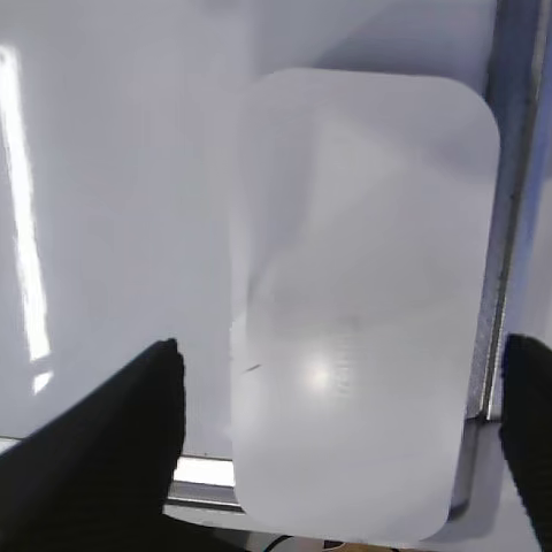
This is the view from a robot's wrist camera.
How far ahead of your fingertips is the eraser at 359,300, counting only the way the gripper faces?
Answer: 2.0 cm
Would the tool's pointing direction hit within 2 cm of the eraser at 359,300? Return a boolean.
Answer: True
